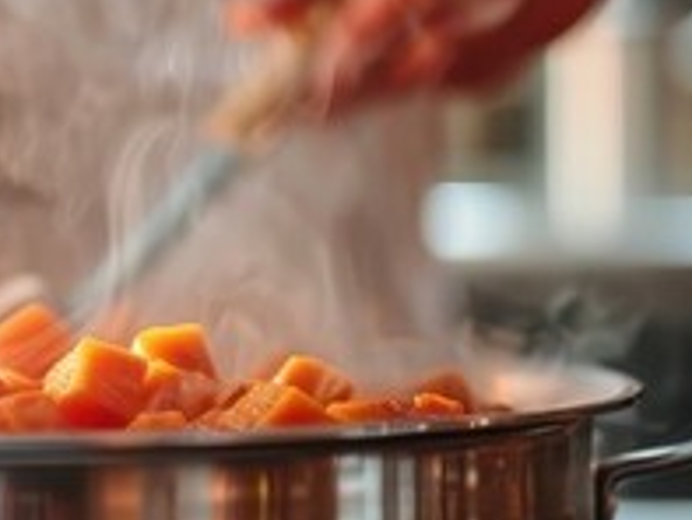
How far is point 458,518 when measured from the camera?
0.94 meters

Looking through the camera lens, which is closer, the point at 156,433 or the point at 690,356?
the point at 156,433

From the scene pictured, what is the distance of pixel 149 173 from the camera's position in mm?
1839

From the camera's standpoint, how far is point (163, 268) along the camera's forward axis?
1.58m

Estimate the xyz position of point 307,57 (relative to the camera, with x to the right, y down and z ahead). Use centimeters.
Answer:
(-2, -10, 169)

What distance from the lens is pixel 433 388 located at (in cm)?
106

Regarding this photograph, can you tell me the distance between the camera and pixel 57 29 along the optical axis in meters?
1.88

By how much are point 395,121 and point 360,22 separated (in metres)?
0.35

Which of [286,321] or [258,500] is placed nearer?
[258,500]

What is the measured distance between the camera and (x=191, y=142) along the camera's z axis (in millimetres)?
1829

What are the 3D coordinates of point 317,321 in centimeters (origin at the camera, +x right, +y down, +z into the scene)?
(-1, 3, 175)

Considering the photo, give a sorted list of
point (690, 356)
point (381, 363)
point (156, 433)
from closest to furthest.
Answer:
point (156, 433)
point (381, 363)
point (690, 356)

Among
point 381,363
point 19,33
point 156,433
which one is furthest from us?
point 19,33

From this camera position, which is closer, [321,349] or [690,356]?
[321,349]

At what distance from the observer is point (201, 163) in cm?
155

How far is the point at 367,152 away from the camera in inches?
76.6

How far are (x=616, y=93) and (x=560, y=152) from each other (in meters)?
0.11

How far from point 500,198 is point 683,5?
0.51 metres

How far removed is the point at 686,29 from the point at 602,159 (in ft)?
1.86

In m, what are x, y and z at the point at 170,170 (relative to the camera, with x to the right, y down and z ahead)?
(-0.10, -0.05, 1.82)

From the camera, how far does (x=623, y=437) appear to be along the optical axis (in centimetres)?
185

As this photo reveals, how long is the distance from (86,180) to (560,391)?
2.60 feet

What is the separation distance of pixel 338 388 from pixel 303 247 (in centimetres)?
85
